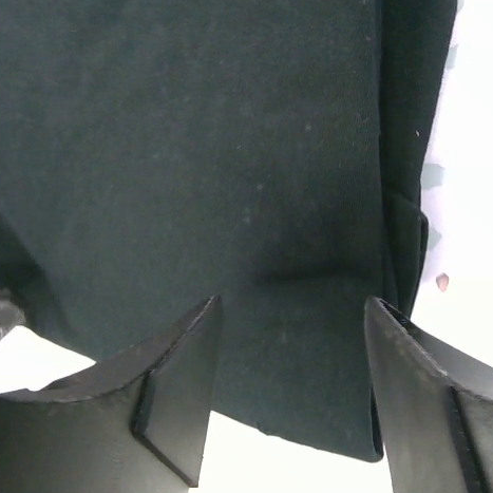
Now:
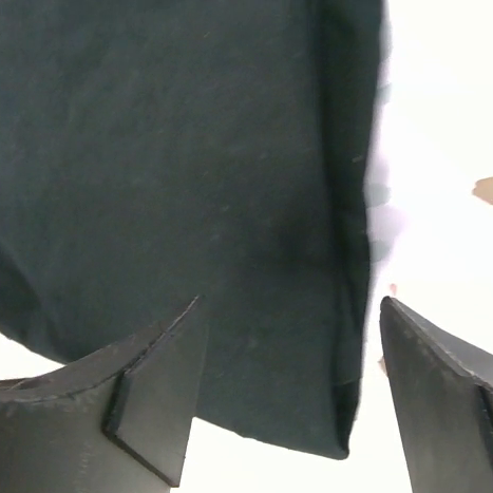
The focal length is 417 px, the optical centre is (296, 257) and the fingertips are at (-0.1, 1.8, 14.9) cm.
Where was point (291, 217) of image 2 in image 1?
[333, 200]
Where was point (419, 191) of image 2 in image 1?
[482, 172]
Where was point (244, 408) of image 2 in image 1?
[272, 406]
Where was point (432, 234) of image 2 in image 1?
out of view
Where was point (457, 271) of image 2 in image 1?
out of view
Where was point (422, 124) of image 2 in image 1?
out of view
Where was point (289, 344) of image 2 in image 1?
[323, 341]
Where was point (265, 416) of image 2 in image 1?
[295, 416]
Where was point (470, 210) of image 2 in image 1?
out of view
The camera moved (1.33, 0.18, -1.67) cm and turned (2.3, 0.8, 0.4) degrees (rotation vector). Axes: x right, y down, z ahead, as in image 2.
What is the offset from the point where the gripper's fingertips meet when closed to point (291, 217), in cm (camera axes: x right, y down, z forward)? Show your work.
Same point in image 1: (333, 200)
Lens distortion: small
Without the rotation = (333, 200) rotated by (-2.3, -0.8, -0.4) degrees = (327, 217)
Shift in x = 327 - 291 = 36 px
Pixels from centre = 327 - 296 = 31 px
Depth = (focal length * move right - pixels from centre * move ahead) / shift = (417 * 1.33 - 31 * (-1.67)) / 36 = (554.61 - (-51.77)) / 36 = 606.38 / 36 = 16.8 cm
Right of the camera = (x - centre x) * depth / focal length = (291 - 296) * 16.8 / 417 = -0.2 cm
Down from the camera = (y - centre y) * depth / focal length = (217 - 257) * 16.8 / 417 = -1.6 cm
Offset = (right, down, depth) - fingertips = (-0.2, -1.6, 16.8) - (-0.1, 1.8, 14.9) = (-0.1, -3.4, 1.9) cm
Between the fingers? no
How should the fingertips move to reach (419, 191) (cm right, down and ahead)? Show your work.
Same point in image 1: (482, 172)
Lens distortion: small
Without the rotation = (482, 172) rotated by (-2.3, -0.8, -0.4) degrees = (473, 189)
Shift in x = 473 - 419 = 54 px
Pixels from centre = 473 - 296 = 177 px
Depth = (focal length * move right - pixels from centre * move ahead) / shift = (417 * 1.33 - 177 * (-1.67)) / 54 = (554.61 - (-295.59)) / 54 = 850.2 / 54 = 15.7 cm
Right of the camera = (x - centre x) * depth / focal length = (419 - 296) * 15.7 / 417 = 4.6 cm
Down from the camera = (y - centre y) * depth / focal length = (191 - 257) * 15.7 / 417 = -2.5 cm
Offset = (right, down, depth) - fingertips = (4.6, -2.5, 15.7) - (-0.1, 1.8, 14.9) = (4.7, -4.3, 0.8) cm
Between the fingers? no
